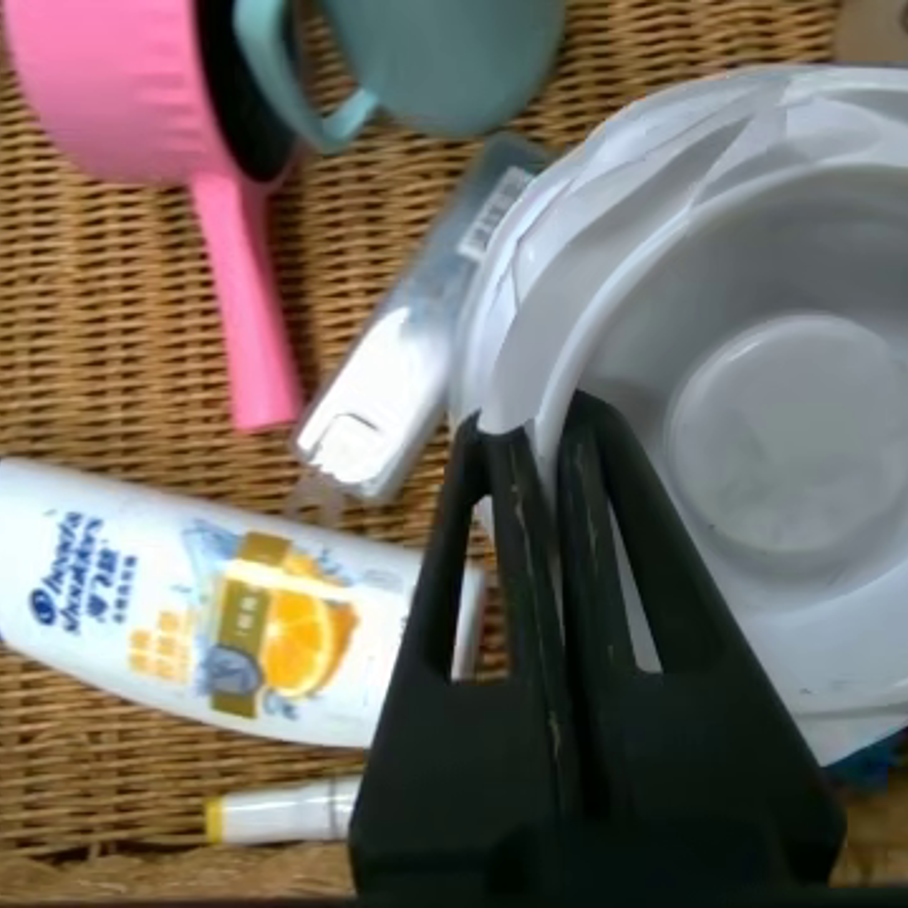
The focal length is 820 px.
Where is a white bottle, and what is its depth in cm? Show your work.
Location: (218, 609)
Edge pixels: (129, 697), (176, 498)
Size in pixels = sqrt((176 - 129)**2 + (697 - 498)**2) = 204 px
True size ~ 5.6 cm
Depth = focal length * true size / size in pixels = 820 * 5.6 / 204 = 22.5 cm
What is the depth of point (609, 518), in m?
0.095
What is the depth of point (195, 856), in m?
0.224
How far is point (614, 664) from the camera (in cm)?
7.6
